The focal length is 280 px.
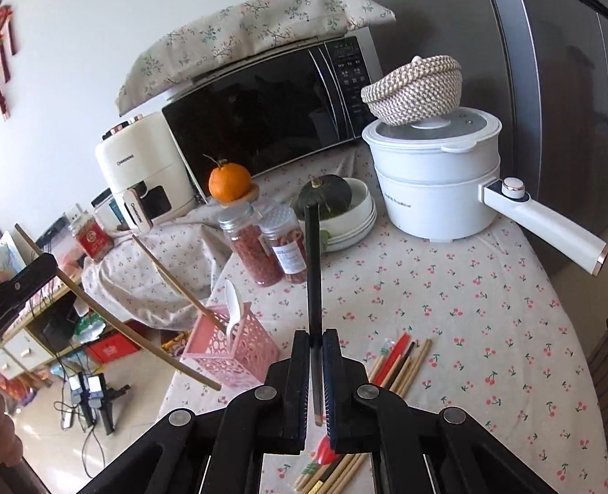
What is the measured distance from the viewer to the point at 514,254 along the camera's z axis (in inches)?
13.60

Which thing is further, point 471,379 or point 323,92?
point 323,92

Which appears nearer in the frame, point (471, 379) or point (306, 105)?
point (471, 379)

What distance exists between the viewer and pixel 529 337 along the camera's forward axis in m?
0.24

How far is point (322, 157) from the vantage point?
656 mm

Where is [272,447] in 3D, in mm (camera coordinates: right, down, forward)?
(-9, 55, 62)

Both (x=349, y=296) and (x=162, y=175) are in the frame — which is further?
(x=162, y=175)

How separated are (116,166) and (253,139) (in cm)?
35.8

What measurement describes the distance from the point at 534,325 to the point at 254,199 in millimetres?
502

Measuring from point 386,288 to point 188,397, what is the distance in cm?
34.0

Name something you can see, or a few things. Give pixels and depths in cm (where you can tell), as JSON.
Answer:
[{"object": "white electric pot", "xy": [438, 184], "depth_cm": 35.2}, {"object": "pink holder basket", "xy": [230, 352]}, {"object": "red spoon", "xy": [384, 373], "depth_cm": 28.9}, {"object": "black chopstick", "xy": [314, 266], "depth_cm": 13.3}, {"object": "wooden chopstick", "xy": [175, 282]}, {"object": "squash", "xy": [338, 207], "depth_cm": 47.5}]

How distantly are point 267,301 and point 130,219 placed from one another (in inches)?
19.23

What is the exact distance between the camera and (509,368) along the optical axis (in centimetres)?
22.8

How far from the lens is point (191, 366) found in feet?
1.29

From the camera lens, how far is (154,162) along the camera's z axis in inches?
23.50

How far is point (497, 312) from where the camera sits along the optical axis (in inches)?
11.41

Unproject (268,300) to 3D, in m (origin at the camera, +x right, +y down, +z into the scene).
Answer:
(-0.061, 0.088, 0.459)

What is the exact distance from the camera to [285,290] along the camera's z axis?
18.32 inches
